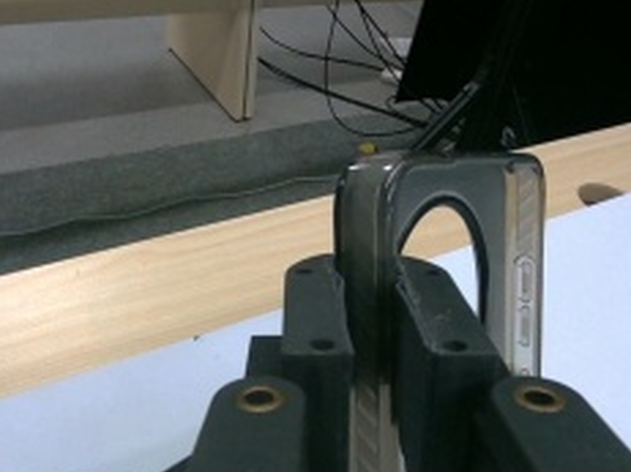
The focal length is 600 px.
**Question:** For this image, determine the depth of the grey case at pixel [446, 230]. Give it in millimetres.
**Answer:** 401mm

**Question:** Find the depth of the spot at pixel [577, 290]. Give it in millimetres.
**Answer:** 344mm

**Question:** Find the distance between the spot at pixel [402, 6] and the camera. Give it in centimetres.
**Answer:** 207.2cm

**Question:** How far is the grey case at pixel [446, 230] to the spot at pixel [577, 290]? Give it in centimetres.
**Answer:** 9.3cm

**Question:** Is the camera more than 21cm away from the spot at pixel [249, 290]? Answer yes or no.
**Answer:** yes

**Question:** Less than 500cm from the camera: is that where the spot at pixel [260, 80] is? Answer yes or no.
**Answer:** yes

